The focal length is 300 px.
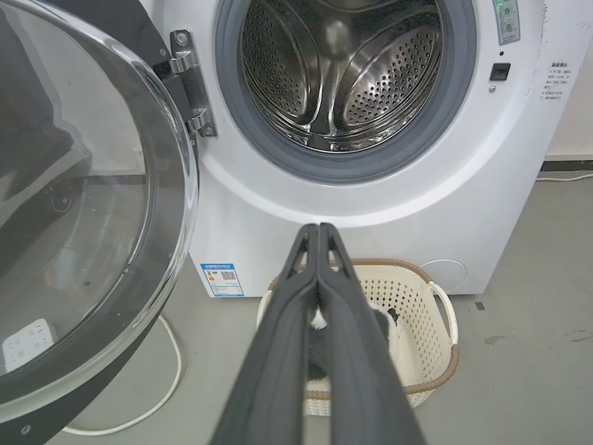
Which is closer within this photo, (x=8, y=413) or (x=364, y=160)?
(x=8, y=413)

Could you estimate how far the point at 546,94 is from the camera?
1.153ft

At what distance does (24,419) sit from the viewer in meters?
0.283

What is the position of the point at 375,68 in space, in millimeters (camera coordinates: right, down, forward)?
(106, -209, 394)

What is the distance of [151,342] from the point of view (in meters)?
0.671

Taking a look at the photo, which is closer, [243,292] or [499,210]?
[499,210]

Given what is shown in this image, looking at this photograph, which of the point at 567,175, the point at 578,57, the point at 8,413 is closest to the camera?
the point at 8,413

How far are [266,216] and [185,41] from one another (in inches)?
10.92

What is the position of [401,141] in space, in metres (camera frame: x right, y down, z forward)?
(0.158, -0.122, 0.441)

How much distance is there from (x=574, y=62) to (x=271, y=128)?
15.95 inches

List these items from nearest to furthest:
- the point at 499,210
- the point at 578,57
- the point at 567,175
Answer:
the point at 578,57
the point at 499,210
the point at 567,175

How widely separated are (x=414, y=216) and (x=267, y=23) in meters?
0.360

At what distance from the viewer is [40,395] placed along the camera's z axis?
0.225 m

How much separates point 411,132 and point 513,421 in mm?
506

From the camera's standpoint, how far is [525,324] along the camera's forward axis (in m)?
0.585

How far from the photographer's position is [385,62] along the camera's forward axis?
387 millimetres

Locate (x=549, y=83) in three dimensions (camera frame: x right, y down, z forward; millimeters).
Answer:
(321, -178, 343)

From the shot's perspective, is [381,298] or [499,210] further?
[381,298]

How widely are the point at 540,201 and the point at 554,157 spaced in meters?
0.204

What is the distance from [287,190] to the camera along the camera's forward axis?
514 millimetres

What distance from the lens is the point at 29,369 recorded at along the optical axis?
25.5cm

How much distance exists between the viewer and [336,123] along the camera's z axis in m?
0.449

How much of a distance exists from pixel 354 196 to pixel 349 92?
0.553ft
